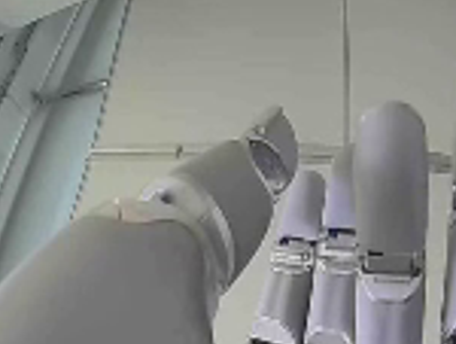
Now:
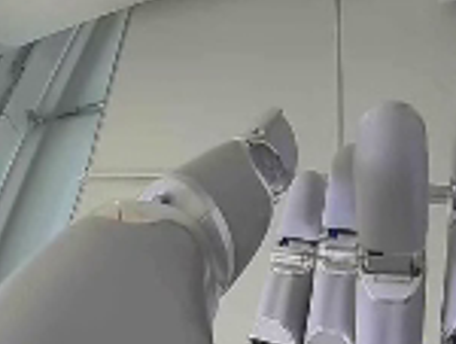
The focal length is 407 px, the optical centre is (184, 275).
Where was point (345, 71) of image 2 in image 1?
[350, 41]
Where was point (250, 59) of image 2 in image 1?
[255, 31]
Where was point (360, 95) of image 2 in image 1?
[366, 65]
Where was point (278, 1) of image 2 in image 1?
out of view
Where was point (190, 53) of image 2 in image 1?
[194, 26]
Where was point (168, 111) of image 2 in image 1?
[174, 85]
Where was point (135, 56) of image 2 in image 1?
[139, 31]
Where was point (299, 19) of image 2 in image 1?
out of view
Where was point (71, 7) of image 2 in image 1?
out of view
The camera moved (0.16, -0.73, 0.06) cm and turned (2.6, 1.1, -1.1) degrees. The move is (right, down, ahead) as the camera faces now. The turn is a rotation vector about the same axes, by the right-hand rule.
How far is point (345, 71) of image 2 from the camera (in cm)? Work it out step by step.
Match in image 1: (350, 41)
Lens distortion: too large to triangulate
Depth ≈ 141.1 cm
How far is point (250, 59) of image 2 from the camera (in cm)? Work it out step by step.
Match in image 1: (255, 31)
Lens distortion: too large to triangulate
Depth ≈ 159.1 cm
